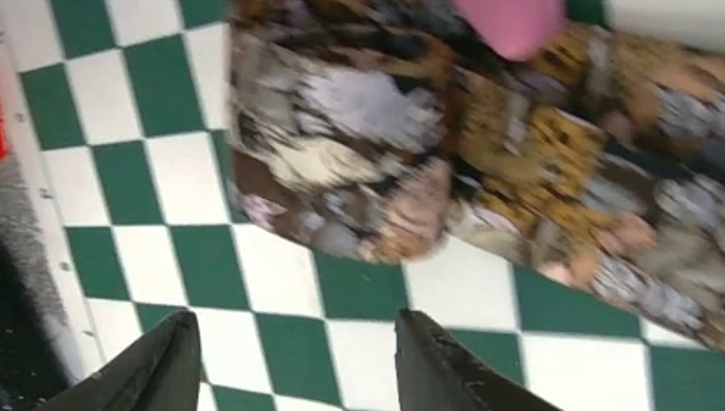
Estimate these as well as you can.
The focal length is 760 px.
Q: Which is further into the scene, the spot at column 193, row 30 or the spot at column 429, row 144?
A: the spot at column 193, row 30
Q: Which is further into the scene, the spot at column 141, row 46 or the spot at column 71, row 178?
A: the spot at column 71, row 178
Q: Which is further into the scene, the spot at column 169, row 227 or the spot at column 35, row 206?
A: the spot at column 35, row 206
